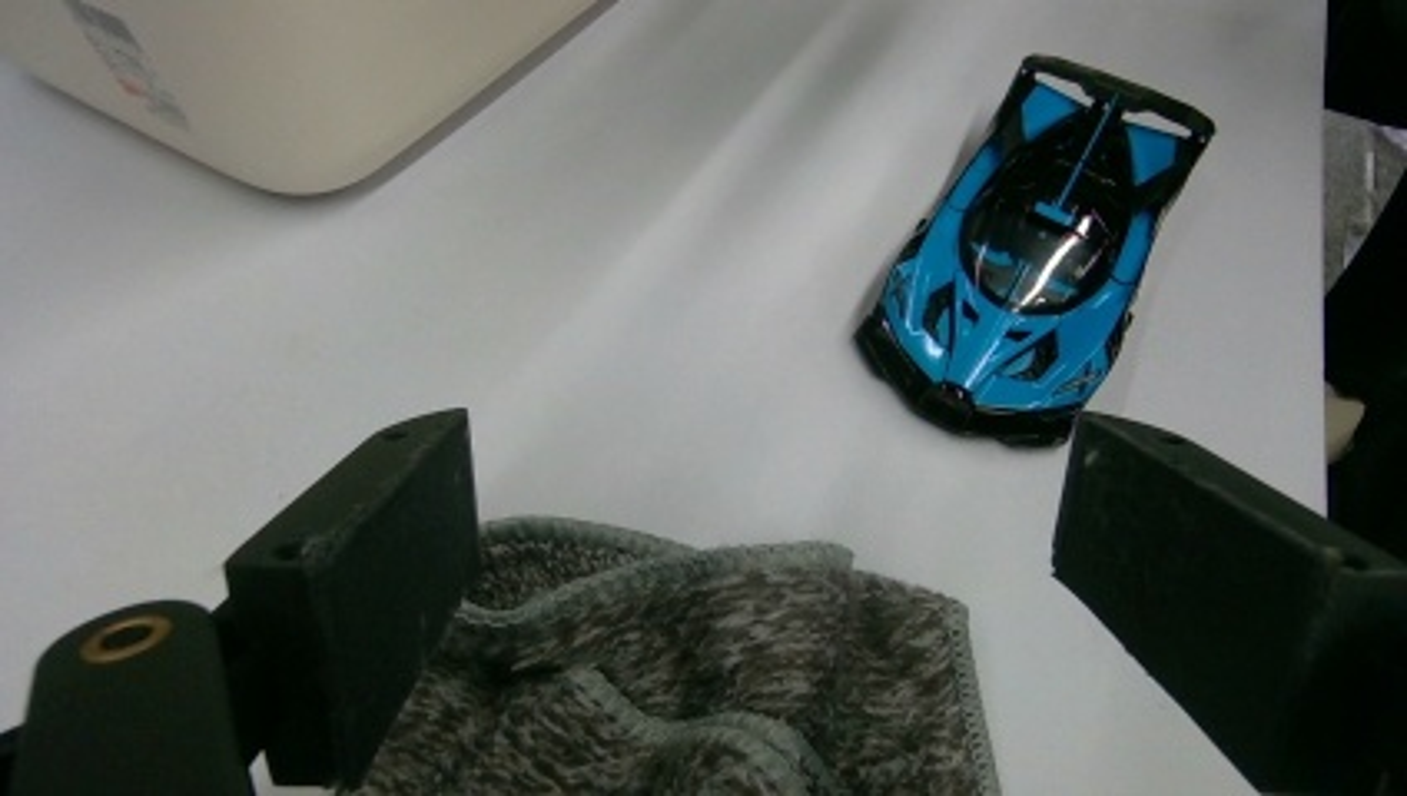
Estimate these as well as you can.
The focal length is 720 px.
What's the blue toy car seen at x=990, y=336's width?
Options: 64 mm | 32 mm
64 mm
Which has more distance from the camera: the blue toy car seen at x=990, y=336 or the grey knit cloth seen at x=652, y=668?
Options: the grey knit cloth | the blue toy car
the blue toy car
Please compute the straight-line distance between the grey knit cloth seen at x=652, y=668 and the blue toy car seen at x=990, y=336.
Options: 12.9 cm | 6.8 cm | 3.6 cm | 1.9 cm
12.9 cm
